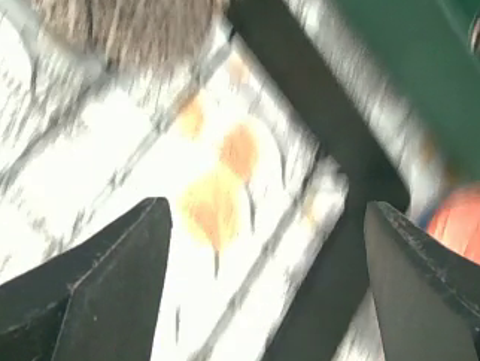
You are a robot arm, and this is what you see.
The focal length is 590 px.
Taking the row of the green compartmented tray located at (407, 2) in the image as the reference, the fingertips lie below it.
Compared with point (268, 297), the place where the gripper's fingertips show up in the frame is higher.
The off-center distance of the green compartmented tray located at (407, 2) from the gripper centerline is 8.8 cm right.
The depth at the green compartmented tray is 37.6 cm.
